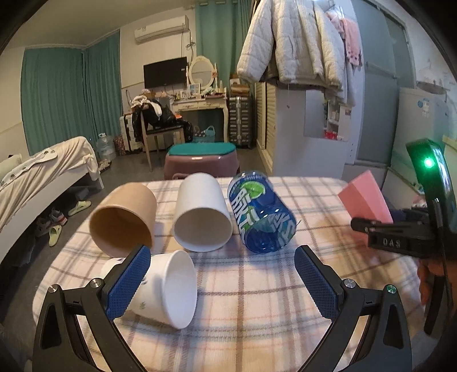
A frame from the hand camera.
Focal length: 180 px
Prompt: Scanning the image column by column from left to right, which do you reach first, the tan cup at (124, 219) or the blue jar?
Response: the tan cup

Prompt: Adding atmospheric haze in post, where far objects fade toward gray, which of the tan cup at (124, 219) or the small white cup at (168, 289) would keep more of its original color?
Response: the small white cup

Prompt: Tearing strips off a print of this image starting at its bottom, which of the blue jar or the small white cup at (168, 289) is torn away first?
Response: the small white cup

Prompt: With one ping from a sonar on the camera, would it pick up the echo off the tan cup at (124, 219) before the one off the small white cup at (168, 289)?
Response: no

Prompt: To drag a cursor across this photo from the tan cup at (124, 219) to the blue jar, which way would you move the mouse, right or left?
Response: right

